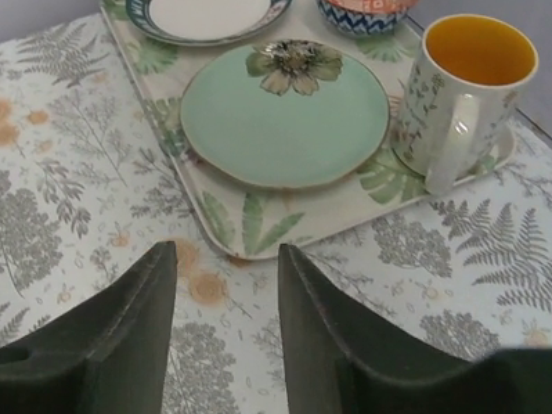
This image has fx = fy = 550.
Prompt: If the gripper's shell got scuffed by the mug, which side, left or right in the camera's view, would the scuff most likely be on?
Response: Right.

Prompt: Gripper shoves the mug sideways, camera view: which way does it go, left or right?
Response: Right.

